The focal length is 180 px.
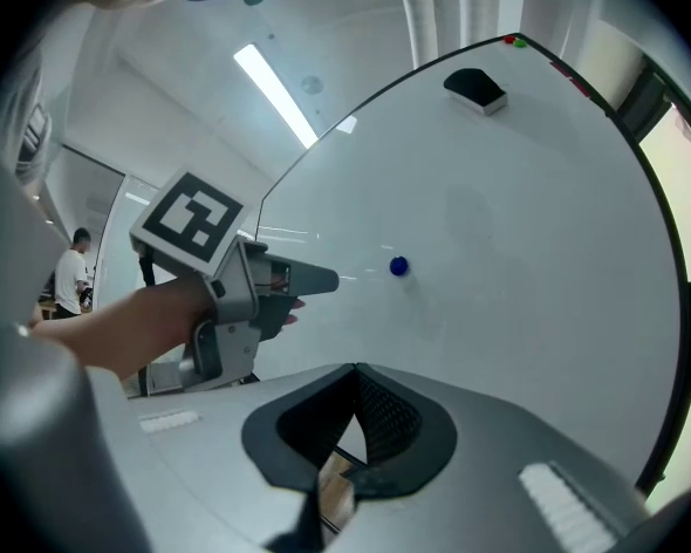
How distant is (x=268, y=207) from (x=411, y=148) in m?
0.716

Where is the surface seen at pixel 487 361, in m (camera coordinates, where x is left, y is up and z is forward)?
(-0.166, -0.100, 0.160)

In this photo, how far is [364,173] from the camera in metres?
0.345

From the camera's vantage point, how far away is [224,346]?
0.118 m

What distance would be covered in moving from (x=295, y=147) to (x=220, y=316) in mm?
2939

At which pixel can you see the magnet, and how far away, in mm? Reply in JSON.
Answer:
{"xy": [399, 267], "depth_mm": 259}

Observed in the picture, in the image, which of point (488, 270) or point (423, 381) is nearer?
point (423, 381)

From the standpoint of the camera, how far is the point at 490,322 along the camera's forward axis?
0.545 ft

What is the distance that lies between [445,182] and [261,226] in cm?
82.1

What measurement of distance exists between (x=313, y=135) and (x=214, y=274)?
1981 mm

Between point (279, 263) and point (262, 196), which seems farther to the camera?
point (262, 196)

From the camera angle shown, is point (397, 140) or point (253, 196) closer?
point (397, 140)

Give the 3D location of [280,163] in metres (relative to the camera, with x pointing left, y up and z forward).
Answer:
(1.090, 1.862, 2.566)

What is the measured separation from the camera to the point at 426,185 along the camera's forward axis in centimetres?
24.3

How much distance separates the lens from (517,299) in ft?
0.483

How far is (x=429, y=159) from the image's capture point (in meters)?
0.242

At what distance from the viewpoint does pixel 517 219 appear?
152 mm

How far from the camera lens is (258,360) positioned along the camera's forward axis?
65.7 cm
